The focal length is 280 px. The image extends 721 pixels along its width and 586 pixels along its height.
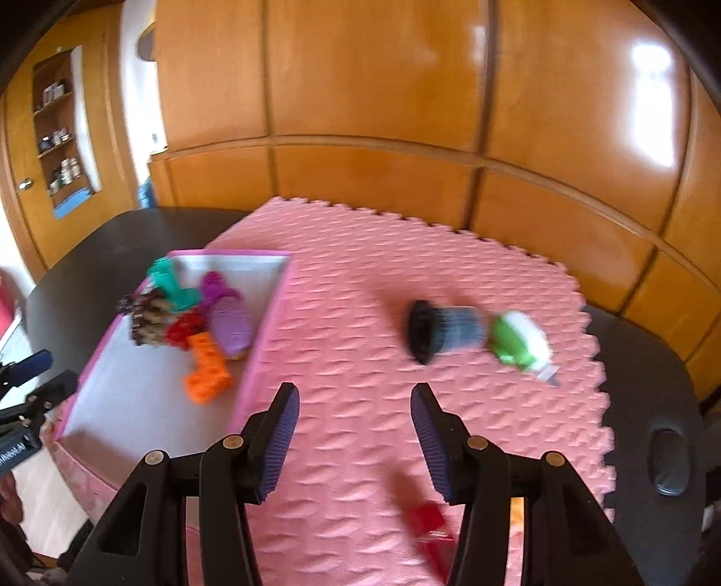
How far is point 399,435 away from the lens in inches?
7.94

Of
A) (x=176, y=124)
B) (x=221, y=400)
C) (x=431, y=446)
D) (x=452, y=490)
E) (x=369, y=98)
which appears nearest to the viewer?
(x=452, y=490)

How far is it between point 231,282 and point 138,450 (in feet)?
0.726

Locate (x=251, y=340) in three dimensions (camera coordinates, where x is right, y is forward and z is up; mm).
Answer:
(-91, 233, -23)

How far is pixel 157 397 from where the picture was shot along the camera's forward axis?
0.668 ft

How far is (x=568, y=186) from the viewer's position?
30.2cm

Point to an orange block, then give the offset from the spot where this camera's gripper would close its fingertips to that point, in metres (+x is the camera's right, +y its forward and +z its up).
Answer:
(205,374), offset (-0.124, 0.073, -0.013)

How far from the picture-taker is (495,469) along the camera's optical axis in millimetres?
61

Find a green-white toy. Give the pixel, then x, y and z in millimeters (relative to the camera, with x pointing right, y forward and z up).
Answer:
[518, 341], at (146, 215, -23)

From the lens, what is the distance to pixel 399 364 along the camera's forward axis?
9.82 inches

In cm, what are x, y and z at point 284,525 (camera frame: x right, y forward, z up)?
(-4.9, 14.7, -14.6)

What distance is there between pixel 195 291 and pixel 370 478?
10.83 inches

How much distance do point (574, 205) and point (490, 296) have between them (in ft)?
0.775

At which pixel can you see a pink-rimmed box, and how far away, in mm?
(266, 325), 237 mm

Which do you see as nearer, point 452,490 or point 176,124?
point 452,490

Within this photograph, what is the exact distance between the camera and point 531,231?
37.9 centimetres

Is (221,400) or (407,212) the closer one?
(221,400)

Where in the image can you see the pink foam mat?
[361,289]

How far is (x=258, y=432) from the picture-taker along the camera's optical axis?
0.081m

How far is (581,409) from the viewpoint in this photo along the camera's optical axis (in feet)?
0.670

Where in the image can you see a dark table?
(654, 383)

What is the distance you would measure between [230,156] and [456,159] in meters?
0.461
